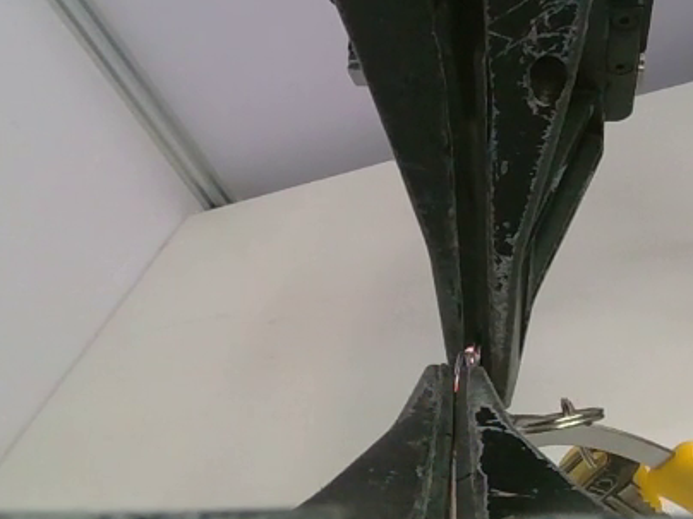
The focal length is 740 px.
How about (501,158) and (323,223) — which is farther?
(323,223)

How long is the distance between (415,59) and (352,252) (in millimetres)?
584

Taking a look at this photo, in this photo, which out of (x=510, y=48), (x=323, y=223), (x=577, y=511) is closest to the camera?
(x=577, y=511)

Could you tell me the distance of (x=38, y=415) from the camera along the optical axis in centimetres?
77.9

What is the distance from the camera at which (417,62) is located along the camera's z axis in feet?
0.454

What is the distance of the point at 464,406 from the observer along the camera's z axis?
117mm

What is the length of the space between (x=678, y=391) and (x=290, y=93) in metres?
0.614

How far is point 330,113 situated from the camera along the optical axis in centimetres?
89.2

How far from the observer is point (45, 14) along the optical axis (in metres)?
0.880

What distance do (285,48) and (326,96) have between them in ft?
0.223

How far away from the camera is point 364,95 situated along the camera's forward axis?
86.4 cm

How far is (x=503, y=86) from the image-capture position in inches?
5.45

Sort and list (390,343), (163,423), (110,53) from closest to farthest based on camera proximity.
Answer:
1. (390,343)
2. (163,423)
3. (110,53)

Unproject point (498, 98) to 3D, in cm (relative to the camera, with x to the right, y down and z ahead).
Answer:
(2.9, -3.1, 14.0)

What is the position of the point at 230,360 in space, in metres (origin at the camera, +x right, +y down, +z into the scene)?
(-0.100, 0.091, 0.680)

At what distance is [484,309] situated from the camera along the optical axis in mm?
162

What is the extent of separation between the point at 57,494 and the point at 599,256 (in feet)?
1.598

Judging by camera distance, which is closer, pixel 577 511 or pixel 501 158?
pixel 577 511

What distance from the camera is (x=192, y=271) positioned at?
86.6 cm

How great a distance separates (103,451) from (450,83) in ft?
1.986

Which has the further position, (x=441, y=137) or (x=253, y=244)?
(x=253, y=244)

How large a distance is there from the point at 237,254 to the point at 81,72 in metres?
0.280

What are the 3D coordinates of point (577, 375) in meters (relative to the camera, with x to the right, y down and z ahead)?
(0.147, 0.074, 0.454)
